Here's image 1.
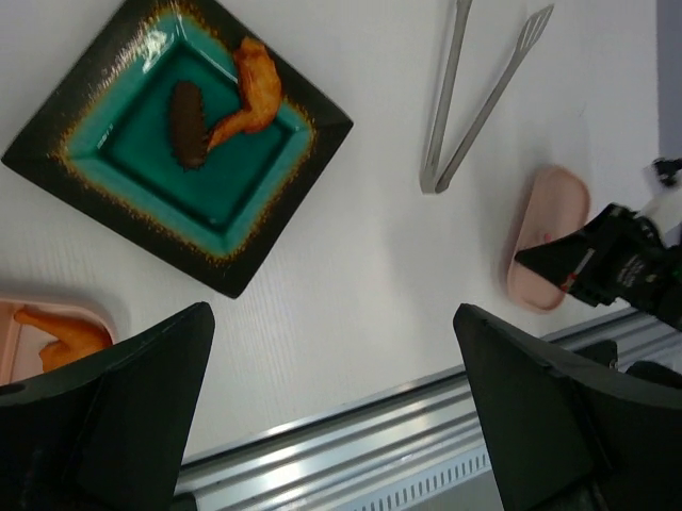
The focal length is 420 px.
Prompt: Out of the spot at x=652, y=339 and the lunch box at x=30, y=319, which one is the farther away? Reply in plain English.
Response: Of the spot at x=652, y=339 and the lunch box at x=30, y=319, the one sitting further away is the spot at x=652, y=339.

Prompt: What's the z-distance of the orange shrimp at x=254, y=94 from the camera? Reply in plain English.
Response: Measured from the camera, the orange shrimp at x=254, y=94 is 360mm away.

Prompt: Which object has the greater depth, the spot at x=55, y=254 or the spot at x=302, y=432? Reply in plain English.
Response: From the camera's viewpoint, the farther of the spot at x=55, y=254 and the spot at x=302, y=432 is the spot at x=302, y=432.

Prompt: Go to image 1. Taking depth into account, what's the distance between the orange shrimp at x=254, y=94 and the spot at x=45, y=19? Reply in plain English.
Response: distance from the orange shrimp at x=254, y=94 to the spot at x=45, y=19 is roughly 165mm

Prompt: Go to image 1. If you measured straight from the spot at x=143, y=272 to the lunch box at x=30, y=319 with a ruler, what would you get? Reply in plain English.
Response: Going straight from the spot at x=143, y=272 to the lunch box at x=30, y=319 covers 88mm.

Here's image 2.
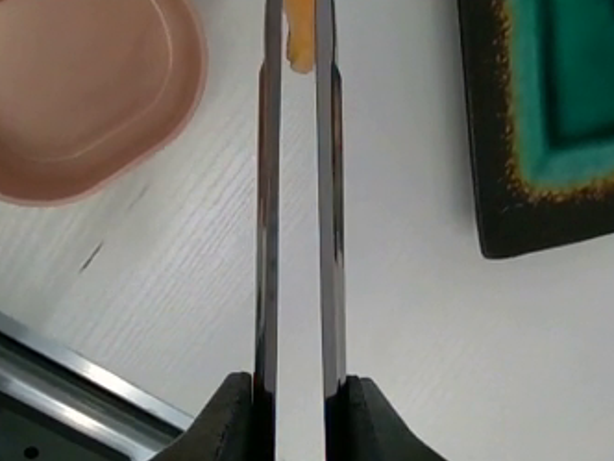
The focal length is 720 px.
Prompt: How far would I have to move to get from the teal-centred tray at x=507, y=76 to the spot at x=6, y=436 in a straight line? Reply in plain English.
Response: As the crow flies, the teal-centred tray at x=507, y=76 to the spot at x=6, y=436 is 275mm.

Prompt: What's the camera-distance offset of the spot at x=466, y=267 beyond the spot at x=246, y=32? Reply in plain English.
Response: Compared with the spot at x=246, y=32, the spot at x=466, y=267 is farther from the lens by 51mm.

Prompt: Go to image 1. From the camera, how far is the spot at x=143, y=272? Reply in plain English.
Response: From where the picture was taken, the spot at x=143, y=272 is about 363mm away.

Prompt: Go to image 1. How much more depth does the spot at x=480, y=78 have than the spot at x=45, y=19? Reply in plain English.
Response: The offset in depth of the spot at x=480, y=78 relative to the spot at x=45, y=19 is 173mm.

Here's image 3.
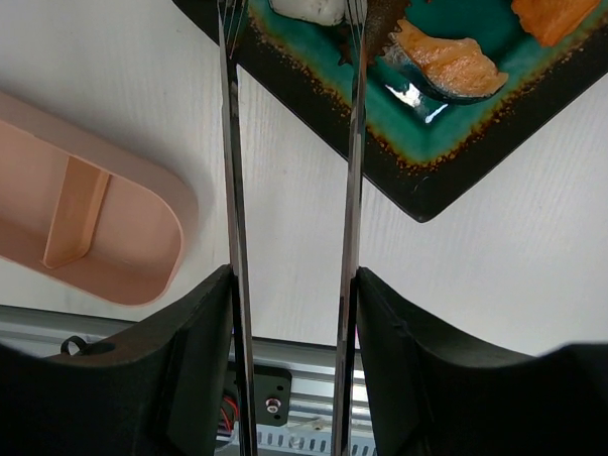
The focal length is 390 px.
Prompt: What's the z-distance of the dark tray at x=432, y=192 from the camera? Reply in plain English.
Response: The camera sees the dark tray at x=432, y=192 at a depth of 253mm.

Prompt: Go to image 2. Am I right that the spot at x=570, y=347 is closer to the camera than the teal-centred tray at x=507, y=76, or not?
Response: no

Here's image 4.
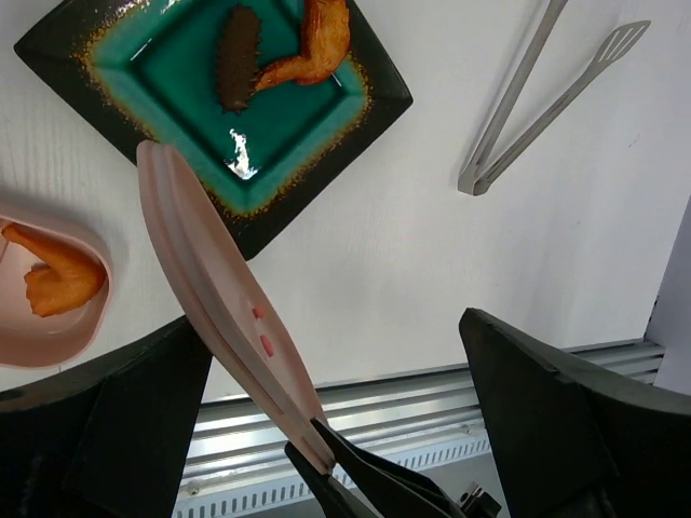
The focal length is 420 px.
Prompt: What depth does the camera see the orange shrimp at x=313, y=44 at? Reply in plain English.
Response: Relative to the camera, the orange shrimp at x=313, y=44 sits at a depth of 321mm.

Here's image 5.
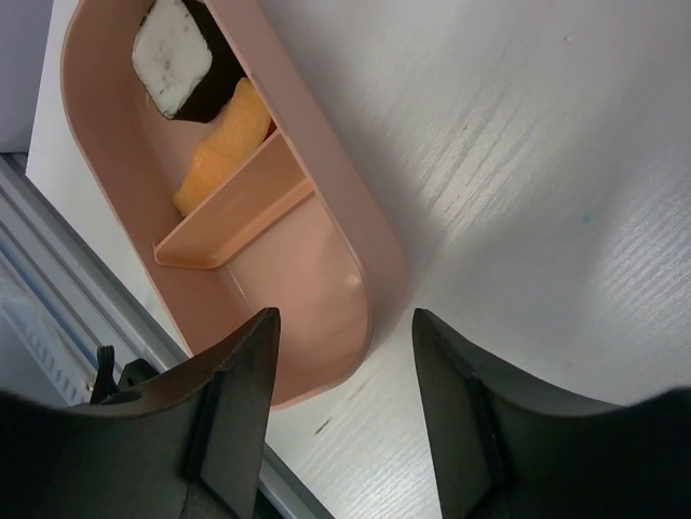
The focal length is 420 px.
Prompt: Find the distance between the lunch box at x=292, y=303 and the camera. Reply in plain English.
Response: The distance from the camera to the lunch box at x=292, y=303 is 204mm.

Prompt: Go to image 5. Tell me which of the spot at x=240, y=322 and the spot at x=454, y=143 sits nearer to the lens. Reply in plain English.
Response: Looking at the spot at x=240, y=322 and the spot at x=454, y=143, the camera sits closer to the spot at x=454, y=143.

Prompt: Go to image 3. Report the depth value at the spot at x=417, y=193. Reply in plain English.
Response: The estimated depth of the spot at x=417, y=193 from the camera is 254mm.

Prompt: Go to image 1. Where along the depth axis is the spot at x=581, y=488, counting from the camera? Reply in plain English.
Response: The distance between the lens and the spot at x=581, y=488 is 75mm.

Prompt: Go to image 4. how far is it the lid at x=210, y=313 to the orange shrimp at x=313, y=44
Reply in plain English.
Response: Measured point to point, the lid at x=210, y=313 and the orange shrimp at x=313, y=44 are 260mm apart.

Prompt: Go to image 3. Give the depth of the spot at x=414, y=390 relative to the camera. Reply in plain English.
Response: Measured from the camera, the spot at x=414, y=390 is 75mm away.

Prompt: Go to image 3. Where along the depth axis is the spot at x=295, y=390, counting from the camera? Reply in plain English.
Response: The camera sees the spot at x=295, y=390 at a depth of 374mm.

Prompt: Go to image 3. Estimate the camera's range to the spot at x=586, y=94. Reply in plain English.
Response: Seen from the camera, the spot at x=586, y=94 lies at a depth of 241mm.

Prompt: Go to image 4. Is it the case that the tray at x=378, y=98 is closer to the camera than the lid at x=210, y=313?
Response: no

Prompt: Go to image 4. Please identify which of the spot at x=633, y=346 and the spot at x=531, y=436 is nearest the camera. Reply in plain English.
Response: Comparing the spot at x=633, y=346 and the spot at x=531, y=436, the smaller distance from the camera belongs to the spot at x=531, y=436.

